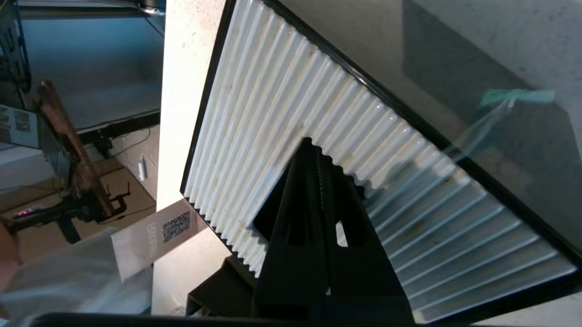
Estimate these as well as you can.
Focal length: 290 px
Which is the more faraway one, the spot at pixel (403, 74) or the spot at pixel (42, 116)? The spot at pixel (42, 116), I'd say.
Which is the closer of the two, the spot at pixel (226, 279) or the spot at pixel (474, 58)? Closer: the spot at pixel (474, 58)
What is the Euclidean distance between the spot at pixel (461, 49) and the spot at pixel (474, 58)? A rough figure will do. 1 centimetre or so.
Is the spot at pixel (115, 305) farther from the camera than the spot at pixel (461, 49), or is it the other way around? The spot at pixel (115, 305) is further away.
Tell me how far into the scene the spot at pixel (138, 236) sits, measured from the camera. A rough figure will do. I'd say 36 centimetres.
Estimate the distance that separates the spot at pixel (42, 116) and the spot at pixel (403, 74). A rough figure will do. 131 centimetres or so.
